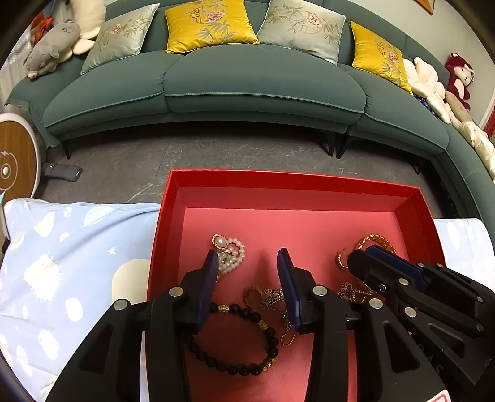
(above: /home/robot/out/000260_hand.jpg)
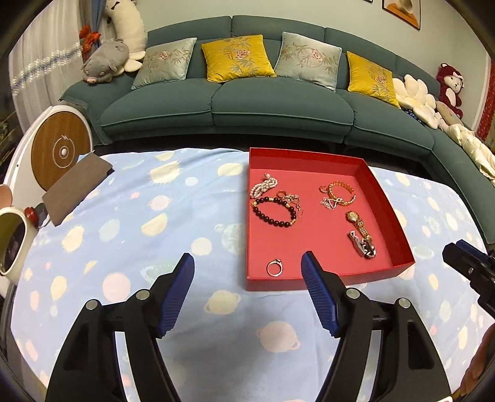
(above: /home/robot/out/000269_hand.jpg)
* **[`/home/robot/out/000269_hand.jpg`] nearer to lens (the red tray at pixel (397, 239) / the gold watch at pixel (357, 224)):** the red tray
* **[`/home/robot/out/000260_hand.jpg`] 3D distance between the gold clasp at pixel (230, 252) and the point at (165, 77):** 60.8 cm
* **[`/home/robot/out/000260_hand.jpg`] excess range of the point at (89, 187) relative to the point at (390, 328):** 57.7 cm
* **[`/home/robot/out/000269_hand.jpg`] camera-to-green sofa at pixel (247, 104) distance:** 78.3 cm
